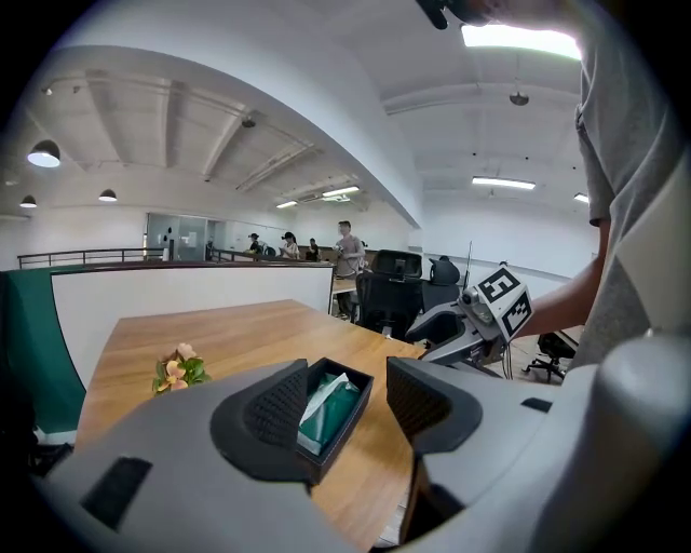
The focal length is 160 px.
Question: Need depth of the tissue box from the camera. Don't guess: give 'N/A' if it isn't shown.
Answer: In camera coordinates, the tissue box has a depth of 0.23 m.

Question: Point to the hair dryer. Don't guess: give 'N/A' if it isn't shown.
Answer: N/A

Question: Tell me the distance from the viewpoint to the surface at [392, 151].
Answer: The range from the camera to the surface at [392, 151] is 2.08 m.

